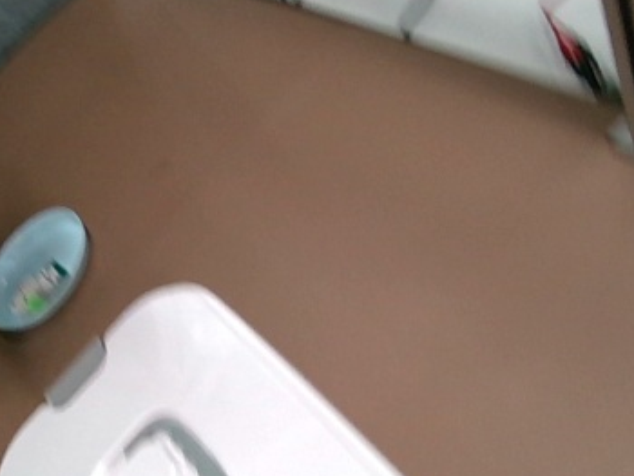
### Can you tell how far point (73, 17) is from the camera?
It's about 1359 mm away.

### Compute the depth of point (259, 254) in camera coordinates.
The camera is 740 mm from point (259, 254).

### Compute the depth of point (294, 198) in camera coordinates.
Point (294, 198) sits about 766 mm away.

### From the camera, how far is point (115, 176)?
Looks like 964 mm.

